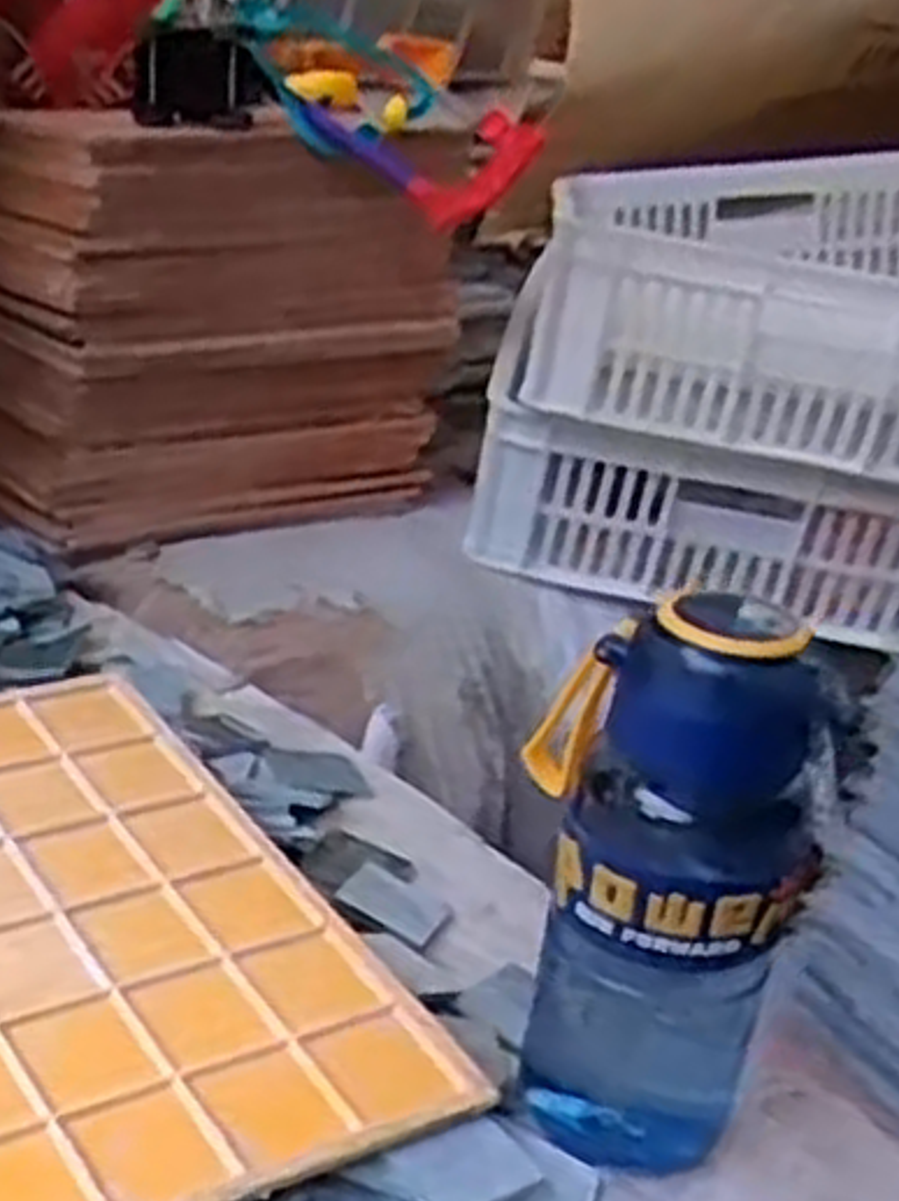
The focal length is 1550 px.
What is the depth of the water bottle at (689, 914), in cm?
61.1
